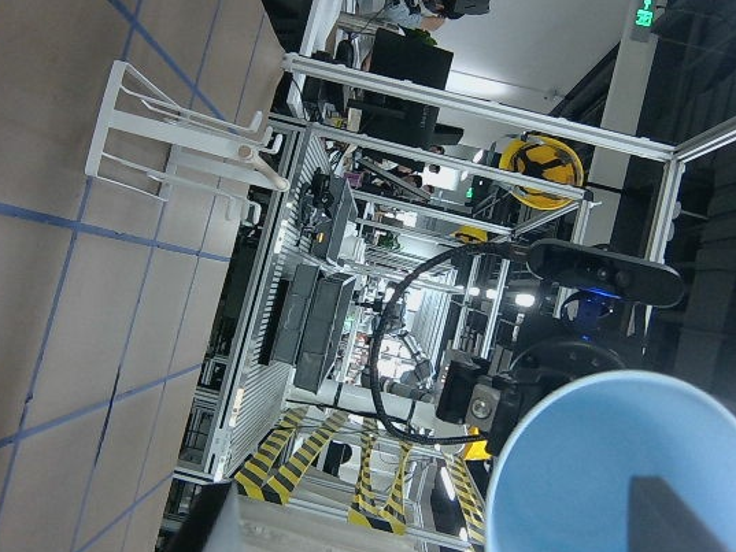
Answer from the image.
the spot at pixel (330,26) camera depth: 2.248 metres
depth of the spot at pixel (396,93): 1.398 metres
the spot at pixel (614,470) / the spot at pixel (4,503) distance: 0.692 metres
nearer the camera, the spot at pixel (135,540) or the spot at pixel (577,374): the spot at pixel (577,374)
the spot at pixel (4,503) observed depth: 0.715 metres
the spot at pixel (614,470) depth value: 0.279 metres
